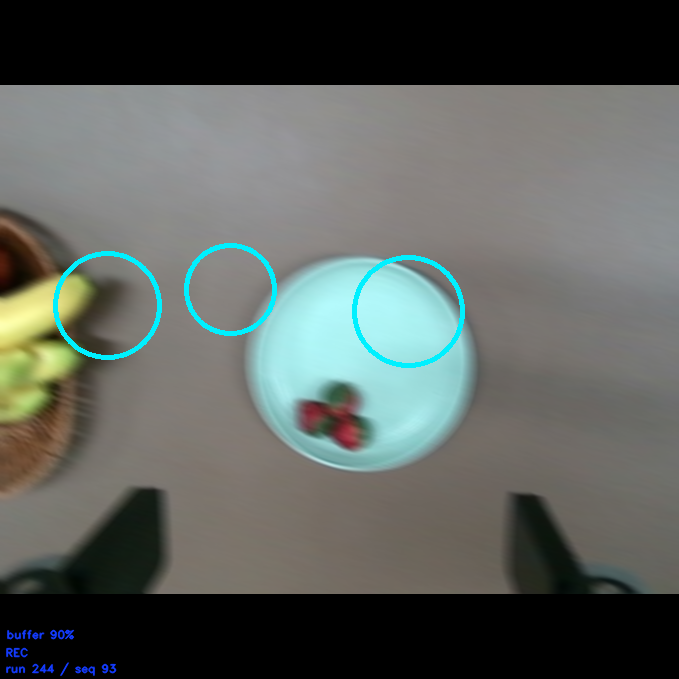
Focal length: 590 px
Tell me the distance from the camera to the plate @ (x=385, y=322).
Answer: 21.5 inches
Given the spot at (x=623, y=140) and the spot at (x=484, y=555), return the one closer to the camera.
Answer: the spot at (x=623, y=140)
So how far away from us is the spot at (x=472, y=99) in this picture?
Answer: 19.7 inches
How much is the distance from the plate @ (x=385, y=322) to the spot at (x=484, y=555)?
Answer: 10.3 inches
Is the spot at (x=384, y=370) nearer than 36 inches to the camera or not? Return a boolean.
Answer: true
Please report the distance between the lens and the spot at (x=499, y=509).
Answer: 23.0 inches
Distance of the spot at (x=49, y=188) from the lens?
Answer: 21.3 inches
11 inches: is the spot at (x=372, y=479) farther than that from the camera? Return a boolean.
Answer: true
